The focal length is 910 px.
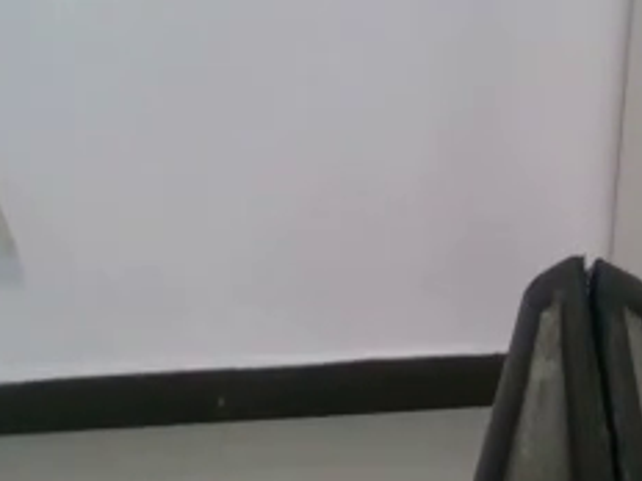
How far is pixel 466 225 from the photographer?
0.770 meters

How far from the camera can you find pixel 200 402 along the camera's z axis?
0.878 metres

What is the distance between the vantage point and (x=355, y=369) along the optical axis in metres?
0.851

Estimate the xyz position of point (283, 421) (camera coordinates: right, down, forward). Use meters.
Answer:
(-0.035, 0.176, 0.888)

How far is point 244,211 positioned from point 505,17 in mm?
264

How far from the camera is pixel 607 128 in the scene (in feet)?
2.333

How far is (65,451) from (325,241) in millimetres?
332

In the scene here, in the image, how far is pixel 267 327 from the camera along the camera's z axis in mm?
841

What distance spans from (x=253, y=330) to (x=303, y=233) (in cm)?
11.5

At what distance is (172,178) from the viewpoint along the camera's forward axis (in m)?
0.763

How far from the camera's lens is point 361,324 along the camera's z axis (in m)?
0.833

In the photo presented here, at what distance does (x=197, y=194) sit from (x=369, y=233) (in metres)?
0.142

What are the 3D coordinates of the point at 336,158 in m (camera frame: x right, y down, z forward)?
(0.015, -0.064, 0.744)

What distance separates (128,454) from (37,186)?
0.268 metres

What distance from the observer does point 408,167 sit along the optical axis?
744 mm

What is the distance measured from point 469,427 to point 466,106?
12.26 inches

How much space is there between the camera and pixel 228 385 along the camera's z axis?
86.7 cm

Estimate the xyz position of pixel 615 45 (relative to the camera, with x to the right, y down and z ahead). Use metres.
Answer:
(0.221, -0.149, 0.666)
